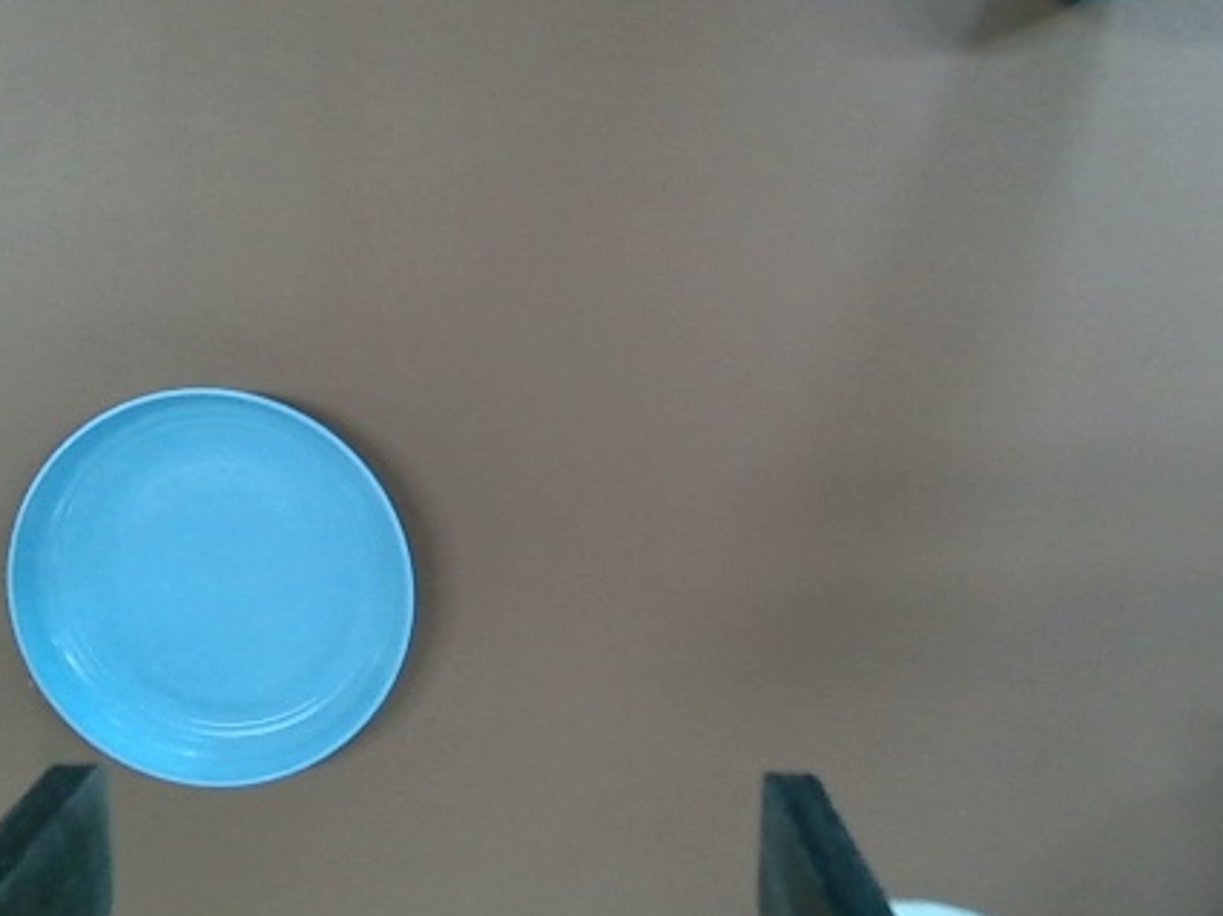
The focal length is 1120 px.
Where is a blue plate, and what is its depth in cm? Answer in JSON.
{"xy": [208, 564], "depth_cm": 55.7}
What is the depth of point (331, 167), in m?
0.535
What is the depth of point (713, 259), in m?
0.536
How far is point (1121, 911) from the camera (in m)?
0.570
